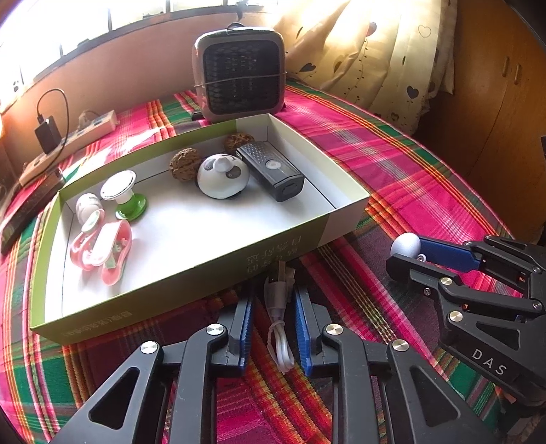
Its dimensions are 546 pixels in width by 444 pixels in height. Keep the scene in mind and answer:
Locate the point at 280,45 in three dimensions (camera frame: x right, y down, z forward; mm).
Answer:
(10, -223, 208)

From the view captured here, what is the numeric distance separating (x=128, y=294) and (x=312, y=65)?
602 millimetres

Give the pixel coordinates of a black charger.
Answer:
(49, 131)

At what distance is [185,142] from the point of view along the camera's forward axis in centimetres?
18.9

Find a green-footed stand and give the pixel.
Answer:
(126, 197)

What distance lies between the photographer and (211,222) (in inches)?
6.22

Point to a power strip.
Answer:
[72,140]

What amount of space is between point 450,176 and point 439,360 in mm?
254

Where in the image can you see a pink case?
(102, 252)

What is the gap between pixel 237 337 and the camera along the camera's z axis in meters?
0.074

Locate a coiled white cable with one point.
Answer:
[281, 321]

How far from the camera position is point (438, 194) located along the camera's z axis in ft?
0.651

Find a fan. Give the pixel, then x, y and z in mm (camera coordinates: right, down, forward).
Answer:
(240, 75), at (-40, -181, 222)

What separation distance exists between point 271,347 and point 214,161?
14.5 cm

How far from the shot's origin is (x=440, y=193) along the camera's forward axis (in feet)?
0.660

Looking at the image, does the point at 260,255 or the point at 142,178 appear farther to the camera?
the point at 142,178

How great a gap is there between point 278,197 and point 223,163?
5.2cm

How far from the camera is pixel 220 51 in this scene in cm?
19.3

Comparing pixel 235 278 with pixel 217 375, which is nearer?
pixel 217 375

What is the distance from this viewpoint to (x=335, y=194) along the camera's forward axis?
0.163m

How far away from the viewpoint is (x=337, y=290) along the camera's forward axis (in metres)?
0.128

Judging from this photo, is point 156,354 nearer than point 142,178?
Yes

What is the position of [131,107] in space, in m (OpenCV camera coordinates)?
(-0.338, -0.279, 0.390)
